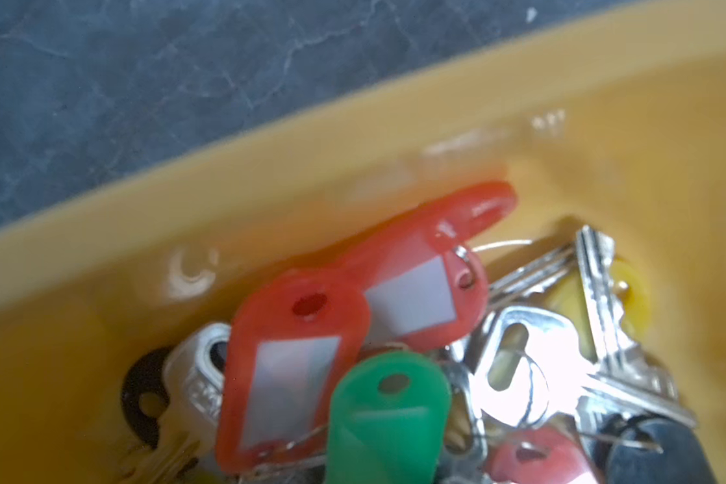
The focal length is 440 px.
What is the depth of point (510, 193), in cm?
8.7
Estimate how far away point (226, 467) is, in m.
0.085
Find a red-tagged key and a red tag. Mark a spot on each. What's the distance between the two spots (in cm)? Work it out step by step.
Red-tagged key: pixel (300, 324), depth ~ 8.0 cm
Red tag: pixel (426, 286), depth ~ 8.5 cm
Difference across the image ~ 2.4 cm
Depth difference = 8.5 - 8.0 = 0.5 cm
Distance = sqrt(difference across the image**2 + depth difference**2) = sqrt(2.4**2 + 0.5**2) = 2.5 cm
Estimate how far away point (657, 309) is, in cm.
10.0
